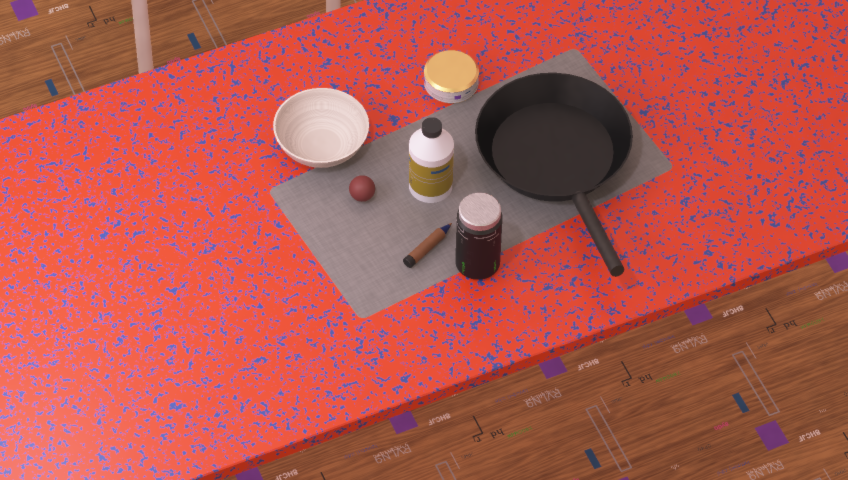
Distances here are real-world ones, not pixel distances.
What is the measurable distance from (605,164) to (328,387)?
0.582 metres

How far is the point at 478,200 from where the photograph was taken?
4.363 m

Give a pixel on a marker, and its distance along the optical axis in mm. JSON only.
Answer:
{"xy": [426, 246], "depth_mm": 4462}

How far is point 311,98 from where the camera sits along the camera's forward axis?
15.100ft

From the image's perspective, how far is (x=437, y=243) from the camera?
4.476 meters

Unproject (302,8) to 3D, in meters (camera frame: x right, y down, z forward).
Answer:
(-0.238, -0.454, 5.876)

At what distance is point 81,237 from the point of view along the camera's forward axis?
4486mm

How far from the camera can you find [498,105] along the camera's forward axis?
15.121 ft

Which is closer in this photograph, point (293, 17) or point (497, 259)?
point (497, 259)

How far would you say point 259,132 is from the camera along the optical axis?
4609 millimetres

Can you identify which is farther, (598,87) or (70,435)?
(598,87)

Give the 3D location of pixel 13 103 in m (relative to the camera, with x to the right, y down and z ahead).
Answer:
(-0.784, -0.261, 5.727)

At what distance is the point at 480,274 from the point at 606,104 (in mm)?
372

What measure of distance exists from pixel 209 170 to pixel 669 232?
0.704 metres

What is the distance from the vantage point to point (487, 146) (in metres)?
4.575

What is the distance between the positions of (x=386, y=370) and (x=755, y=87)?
78.2 cm

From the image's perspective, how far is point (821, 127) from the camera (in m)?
4.626

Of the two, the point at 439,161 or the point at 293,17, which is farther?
the point at 293,17

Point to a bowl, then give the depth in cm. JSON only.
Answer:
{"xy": [321, 127], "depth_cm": 461.0}
